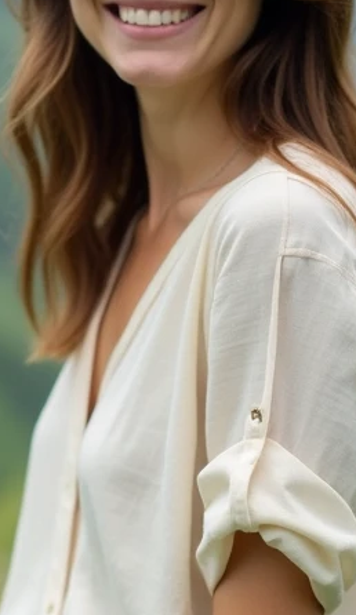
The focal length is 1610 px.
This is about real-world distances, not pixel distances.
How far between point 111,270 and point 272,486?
90 cm

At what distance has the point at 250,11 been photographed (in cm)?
224

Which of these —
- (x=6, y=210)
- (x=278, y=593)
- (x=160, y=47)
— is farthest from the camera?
(x=6, y=210)

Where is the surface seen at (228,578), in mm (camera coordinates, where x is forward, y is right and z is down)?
(1875, 59, 315)

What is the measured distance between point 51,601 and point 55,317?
59 centimetres

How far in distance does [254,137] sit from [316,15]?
0.76 feet

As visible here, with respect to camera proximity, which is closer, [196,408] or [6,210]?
[196,408]

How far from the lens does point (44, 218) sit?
2.79 meters

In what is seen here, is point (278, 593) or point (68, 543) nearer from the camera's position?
point (278, 593)

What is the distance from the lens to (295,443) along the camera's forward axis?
185 cm

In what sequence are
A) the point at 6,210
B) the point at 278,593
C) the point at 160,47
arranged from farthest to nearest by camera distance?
the point at 6,210 → the point at 160,47 → the point at 278,593

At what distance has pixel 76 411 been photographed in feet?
7.67

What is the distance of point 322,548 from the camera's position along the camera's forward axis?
5.99 ft

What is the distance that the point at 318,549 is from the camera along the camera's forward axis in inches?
72.0

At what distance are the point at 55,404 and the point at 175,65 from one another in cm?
60

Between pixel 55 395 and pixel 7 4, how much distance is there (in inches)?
27.4

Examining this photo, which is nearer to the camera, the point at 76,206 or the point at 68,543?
the point at 68,543

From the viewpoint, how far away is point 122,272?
2.59 meters

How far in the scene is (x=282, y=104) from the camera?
222cm

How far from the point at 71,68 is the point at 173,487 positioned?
0.91 m

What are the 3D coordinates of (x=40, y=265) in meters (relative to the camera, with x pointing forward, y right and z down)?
(2.84, -0.24, -0.07)

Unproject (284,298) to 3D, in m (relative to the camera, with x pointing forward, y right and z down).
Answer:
(1.86, 0.12, -0.01)

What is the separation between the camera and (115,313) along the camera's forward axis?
2477 millimetres
